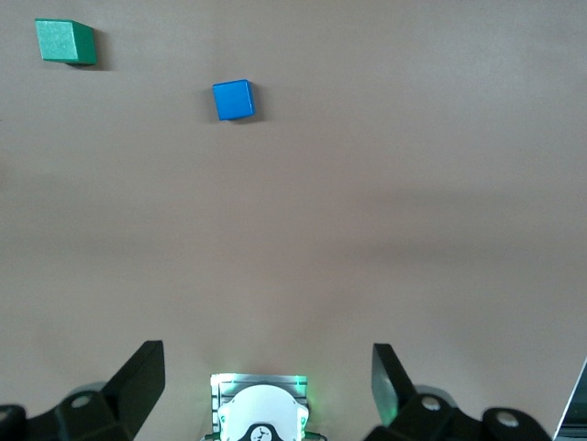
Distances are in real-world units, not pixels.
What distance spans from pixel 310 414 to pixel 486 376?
373 mm

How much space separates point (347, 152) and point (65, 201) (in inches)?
18.55

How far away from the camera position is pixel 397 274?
0.644 metres

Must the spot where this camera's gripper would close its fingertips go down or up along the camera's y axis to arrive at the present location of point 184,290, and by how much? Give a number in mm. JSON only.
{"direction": "down", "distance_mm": 65}

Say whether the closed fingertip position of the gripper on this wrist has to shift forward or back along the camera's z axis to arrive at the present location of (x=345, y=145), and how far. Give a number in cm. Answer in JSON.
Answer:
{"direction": "forward", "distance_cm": 40.4}

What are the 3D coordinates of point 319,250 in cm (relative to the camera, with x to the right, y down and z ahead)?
(4.2, 5.0, 62.5)

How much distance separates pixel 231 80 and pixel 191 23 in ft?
0.309

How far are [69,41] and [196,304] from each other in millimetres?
448

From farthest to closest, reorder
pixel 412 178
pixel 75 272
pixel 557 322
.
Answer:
pixel 557 322, pixel 75 272, pixel 412 178

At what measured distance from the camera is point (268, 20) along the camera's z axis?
0.508 meters

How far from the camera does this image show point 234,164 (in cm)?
57.3

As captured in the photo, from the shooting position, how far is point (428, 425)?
95mm

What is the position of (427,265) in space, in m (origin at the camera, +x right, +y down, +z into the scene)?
(0.238, 0.078, 0.639)

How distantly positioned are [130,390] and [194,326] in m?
0.583

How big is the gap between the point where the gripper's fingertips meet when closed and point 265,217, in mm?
446

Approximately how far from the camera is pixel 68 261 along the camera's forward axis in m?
0.619

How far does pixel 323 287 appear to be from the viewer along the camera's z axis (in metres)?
0.648

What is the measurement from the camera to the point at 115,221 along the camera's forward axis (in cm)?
59.8

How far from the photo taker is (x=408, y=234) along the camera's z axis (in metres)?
0.619

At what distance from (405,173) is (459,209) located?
11.8cm

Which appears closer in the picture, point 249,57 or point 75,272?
point 249,57

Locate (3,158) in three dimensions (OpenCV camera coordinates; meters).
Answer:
(-0.465, -0.101, 0.558)

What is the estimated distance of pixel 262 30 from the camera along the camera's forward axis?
512 millimetres

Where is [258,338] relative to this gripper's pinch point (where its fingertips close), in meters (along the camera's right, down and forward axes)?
(-0.061, 0.163, 0.516)

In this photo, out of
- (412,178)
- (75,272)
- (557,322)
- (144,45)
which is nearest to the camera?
(144,45)

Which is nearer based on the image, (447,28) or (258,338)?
(447,28)

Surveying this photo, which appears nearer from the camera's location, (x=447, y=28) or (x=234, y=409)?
(x=447, y=28)
